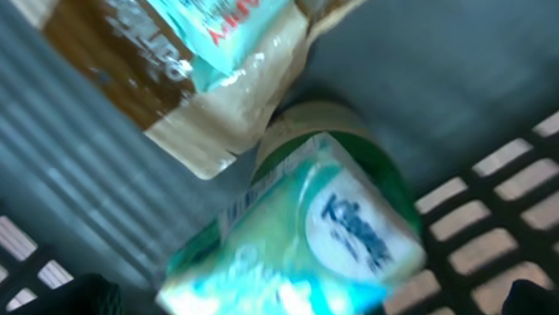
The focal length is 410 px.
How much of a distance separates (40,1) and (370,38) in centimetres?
15.6

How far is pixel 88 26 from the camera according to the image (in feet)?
0.612

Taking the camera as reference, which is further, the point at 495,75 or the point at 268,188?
the point at 495,75

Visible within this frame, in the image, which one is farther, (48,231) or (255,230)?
(48,231)

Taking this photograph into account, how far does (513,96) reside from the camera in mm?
212

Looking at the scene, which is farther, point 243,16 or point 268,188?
point 243,16

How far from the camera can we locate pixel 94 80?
20.8 cm

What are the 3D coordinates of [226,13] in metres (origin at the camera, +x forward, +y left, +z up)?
(0.147, 0.019, 0.052)

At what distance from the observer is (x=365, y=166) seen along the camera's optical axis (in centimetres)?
13.9

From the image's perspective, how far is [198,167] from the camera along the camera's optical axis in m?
0.232

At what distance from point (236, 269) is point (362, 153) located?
60 mm

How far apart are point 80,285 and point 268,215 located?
5.1cm

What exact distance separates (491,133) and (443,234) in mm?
68

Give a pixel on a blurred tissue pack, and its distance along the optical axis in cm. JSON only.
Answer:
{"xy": [306, 246], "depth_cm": 11.9}

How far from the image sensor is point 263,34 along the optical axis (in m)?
0.158

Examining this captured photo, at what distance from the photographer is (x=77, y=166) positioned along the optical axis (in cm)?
23.8

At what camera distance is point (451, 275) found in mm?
169

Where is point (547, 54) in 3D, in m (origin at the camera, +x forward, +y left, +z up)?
(0.204, -0.141, 0.054)
